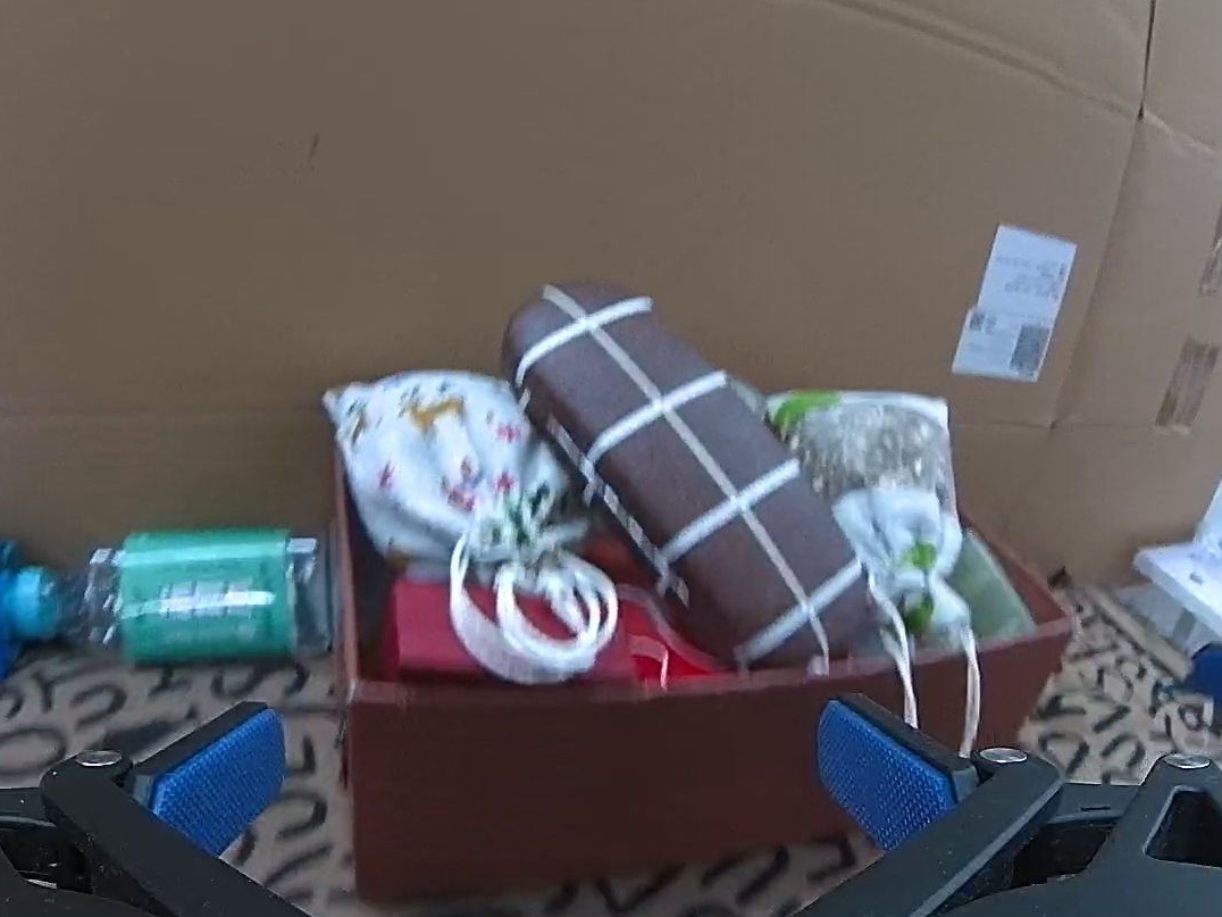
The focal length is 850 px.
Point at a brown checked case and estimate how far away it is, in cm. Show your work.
Pixel: (686, 477)
Opposite edges: (551, 286), (824, 656)
Size in the image = sqrt((824 - 551)^2 + (656 - 286)^2) = 460 px
True size: about 15.6 cm
Depth = focal length * true size / size in the image = 850 * 15.6 / 460 = 28.8 cm
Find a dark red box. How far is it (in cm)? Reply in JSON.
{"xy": [612, 773], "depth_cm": 25.8}
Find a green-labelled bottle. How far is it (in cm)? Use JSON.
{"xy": [181, 597], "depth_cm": 34.7}
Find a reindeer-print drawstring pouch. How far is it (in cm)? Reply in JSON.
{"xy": [448, 460], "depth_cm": 27.0}
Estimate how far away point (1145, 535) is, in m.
0.615
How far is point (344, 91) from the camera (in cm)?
30.6
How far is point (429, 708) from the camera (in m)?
0.225
